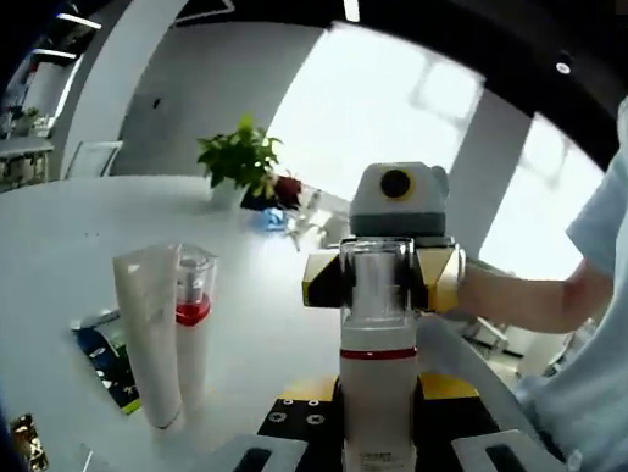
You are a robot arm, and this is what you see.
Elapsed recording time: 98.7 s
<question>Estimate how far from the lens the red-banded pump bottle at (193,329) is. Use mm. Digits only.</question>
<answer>176</answer>
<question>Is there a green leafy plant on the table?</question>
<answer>Yes, there is.</answer>
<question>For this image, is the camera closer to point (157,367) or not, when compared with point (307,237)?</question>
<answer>yes</answer>
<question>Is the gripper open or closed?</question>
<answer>The gripper looks closed around the white bottle between its jaws.</answer>
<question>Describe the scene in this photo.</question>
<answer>A gripper with black and yellow parts is at a white table in a bright room with large windows. A white bottle with a clear top and a red band is in front of it, and another clear-topped container with a red band stands to the left beside a pale, upright sheet or wrapper. A potted plant sits farther back, and a person in a light blue top is on the right.</answer>
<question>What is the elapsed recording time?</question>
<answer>The elapsed recording time is 98.7 s.</answer>
